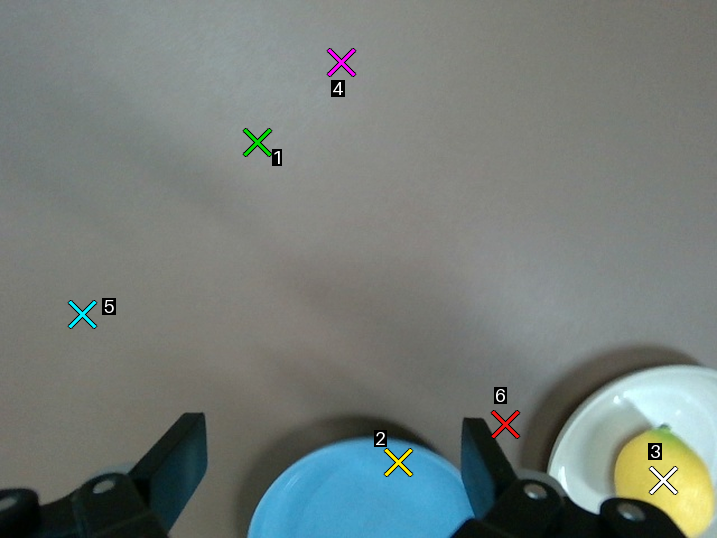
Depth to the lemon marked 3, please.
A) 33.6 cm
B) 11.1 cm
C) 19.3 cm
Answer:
A
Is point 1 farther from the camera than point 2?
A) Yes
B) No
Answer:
B
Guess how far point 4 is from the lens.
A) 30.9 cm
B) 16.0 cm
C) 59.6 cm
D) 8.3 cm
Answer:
A
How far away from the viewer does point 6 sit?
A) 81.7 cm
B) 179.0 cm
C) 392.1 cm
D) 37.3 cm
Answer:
D
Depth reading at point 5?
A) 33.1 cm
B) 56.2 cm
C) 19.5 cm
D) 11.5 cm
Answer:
A
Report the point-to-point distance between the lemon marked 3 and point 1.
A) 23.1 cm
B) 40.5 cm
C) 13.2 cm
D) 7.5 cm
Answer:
B
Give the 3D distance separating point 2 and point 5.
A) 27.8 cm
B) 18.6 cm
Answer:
A
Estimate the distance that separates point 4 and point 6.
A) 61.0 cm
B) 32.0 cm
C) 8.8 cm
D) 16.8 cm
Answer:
B
